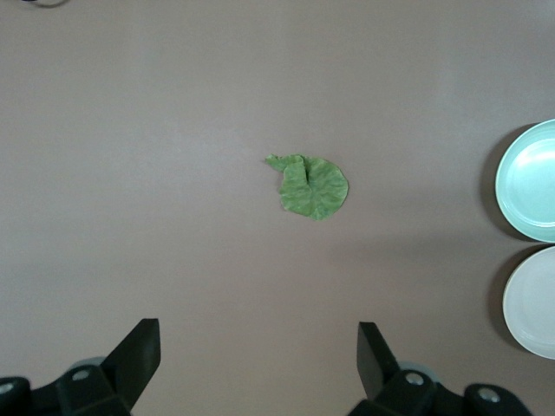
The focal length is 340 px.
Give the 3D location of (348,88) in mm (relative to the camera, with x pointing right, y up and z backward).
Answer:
(112, 203, -554)

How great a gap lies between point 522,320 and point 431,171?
29.7cm

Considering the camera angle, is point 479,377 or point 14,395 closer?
point 14,395

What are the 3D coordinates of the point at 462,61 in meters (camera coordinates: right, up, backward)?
(0.294, 0.242, -0.537)

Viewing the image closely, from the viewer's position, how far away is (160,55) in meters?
0.570

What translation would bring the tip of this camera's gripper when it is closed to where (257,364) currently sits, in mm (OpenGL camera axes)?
(-32, -217, -448)

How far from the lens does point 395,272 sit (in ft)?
1.900

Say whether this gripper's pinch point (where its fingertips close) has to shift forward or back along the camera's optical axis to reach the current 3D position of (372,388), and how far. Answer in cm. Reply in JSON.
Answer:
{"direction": "back", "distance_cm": 4.1}

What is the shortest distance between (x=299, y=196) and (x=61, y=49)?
48.7cm

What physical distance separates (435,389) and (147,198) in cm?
57.6

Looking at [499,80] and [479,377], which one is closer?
[499,80]

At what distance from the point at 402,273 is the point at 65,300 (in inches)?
24.38

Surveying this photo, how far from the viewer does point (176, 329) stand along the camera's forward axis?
2.021 ft

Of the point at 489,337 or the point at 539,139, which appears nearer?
the point at 539,139

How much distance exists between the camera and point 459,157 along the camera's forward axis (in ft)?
1.812

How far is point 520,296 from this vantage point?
1.831 feet

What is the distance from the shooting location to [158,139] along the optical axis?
58.5 centimetres

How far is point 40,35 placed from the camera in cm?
57.9

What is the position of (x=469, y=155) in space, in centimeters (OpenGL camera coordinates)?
(31.2, 9.3, -55.1)

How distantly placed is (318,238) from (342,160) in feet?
0.456

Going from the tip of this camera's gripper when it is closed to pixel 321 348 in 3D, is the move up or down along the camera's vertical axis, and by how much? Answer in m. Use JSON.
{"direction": "down", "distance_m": 0.184}

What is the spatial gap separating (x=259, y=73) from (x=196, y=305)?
0.422 m

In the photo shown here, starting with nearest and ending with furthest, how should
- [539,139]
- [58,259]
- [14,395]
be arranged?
[14,395] → [539,139] → [58,259]

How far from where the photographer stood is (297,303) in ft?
1.957

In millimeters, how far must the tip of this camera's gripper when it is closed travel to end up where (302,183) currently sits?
424

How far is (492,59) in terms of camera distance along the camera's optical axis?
1.748 ft

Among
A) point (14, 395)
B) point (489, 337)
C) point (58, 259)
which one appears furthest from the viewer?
point (58, 259)
